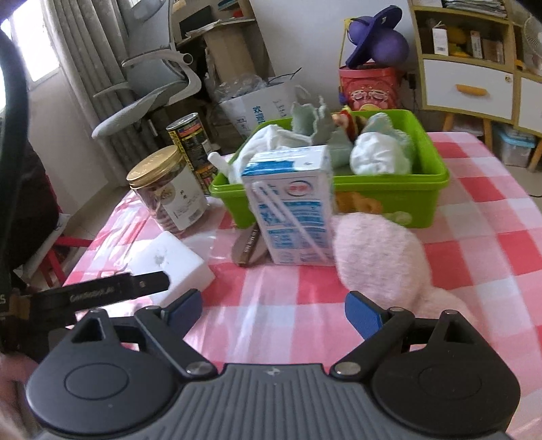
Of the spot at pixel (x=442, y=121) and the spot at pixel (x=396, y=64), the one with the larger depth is the spot at pixel (x=442, y=121).
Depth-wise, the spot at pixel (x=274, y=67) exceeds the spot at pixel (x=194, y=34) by 0.30 m.
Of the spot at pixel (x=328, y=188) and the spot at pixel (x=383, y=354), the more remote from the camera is the spot at pixel (x=328, y=188).
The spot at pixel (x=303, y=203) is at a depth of 0.19 m.
